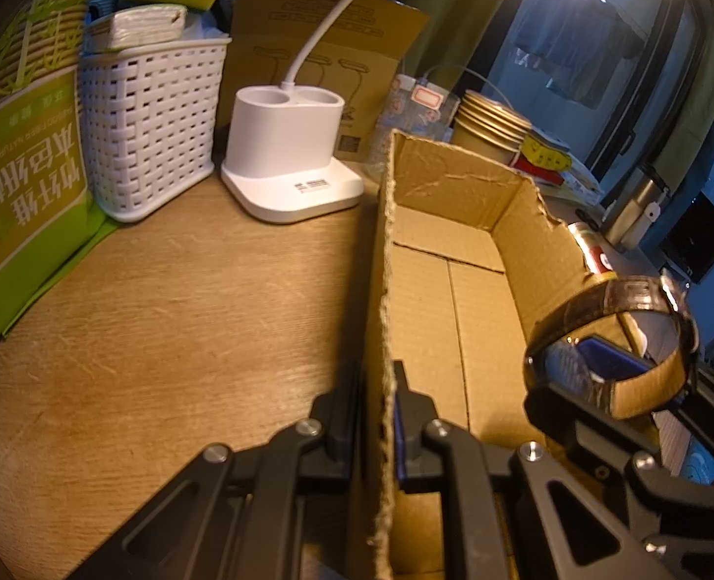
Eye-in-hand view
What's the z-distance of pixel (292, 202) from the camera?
~0.198 m
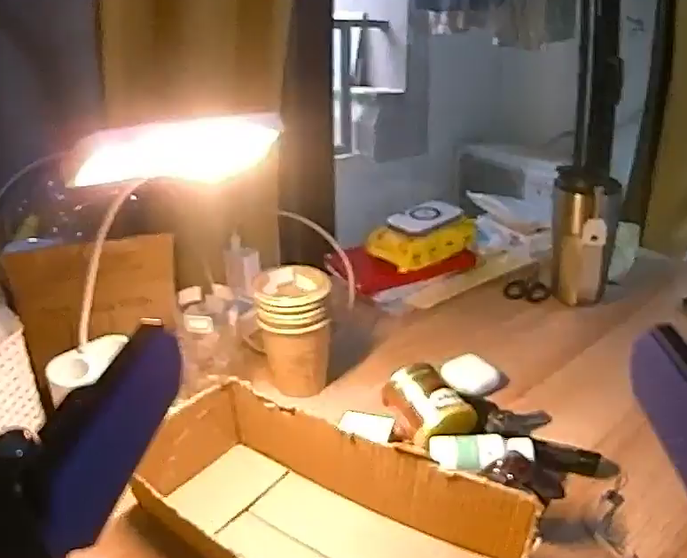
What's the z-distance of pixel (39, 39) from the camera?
~0.414 m
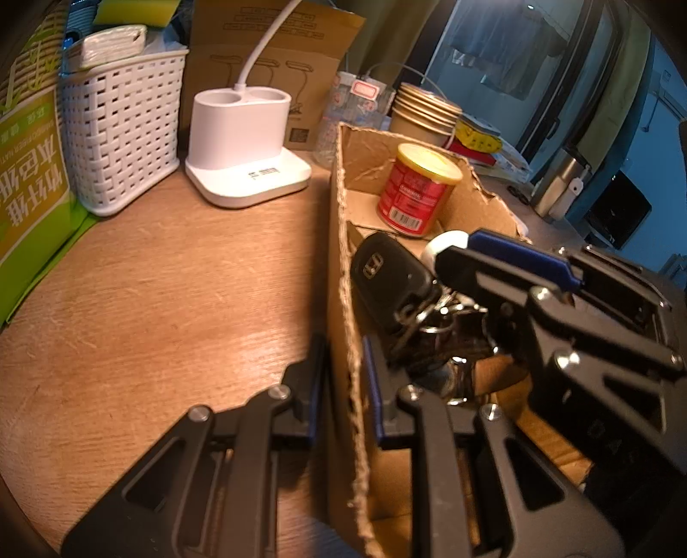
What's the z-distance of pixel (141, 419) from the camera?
~0.081 m
